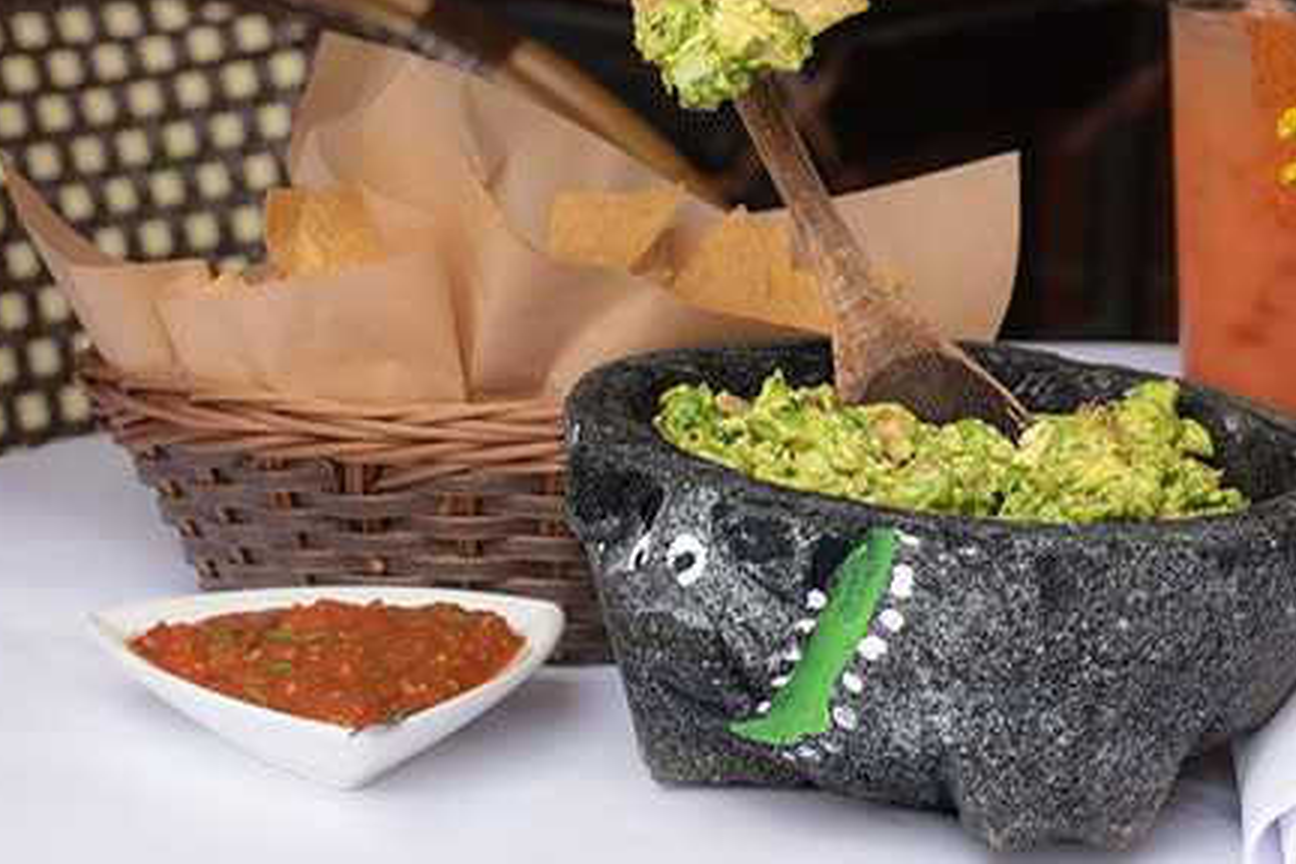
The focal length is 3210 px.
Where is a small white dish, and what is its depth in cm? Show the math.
Position in the image: (325, 736)
Edges: (103, 646), (541, 664)
Size in pixels = sqrt((541 - 103)^2 + (664 - 646)^2) = 438 px
Actual size: about 11.1 cm
Depth = focal length * actual size / size in pixels = 3210 * 11.1 / 438 = 81.3 cm
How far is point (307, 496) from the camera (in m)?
0.914
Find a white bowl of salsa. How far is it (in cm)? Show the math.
Position in the image: (316, 634)
Edges: (124, 664), (550, 652)
Size in pixels = sqrt((550 - 124)^2 + (664 - 652)^2) = 426 px
Actual size: about 11.1 cm
Depth = focal length * actual size / size in pixels = 3210 * 11.1 / 426 = 83.6 cm
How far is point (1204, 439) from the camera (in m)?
0.864
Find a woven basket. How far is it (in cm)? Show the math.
Position in the image: (358, 490)
Edges: (100, 424), (580, 544)
Size in pixels = sqrt((580 - 100)^2 + (544 - 424)^2) = 495 px
Actual size: about 14.0 cm
Depth = focal length * actual size / size in pixels = 3210 * 14.0 / 495 = 90.8 cm
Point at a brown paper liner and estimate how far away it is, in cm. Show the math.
Position in the image: (487, 262)
Edges: (46, 262), (1009, 235)
Size in pixels = sqrt((1009 - 46)^2 + (262 - 235)^2) = 963 px
Actual size: about 28.1 cm
Depth = focal length * actual size / size in pixels = 3210 * 28.1 / 963 = 93.7 cm
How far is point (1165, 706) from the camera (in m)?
0.776
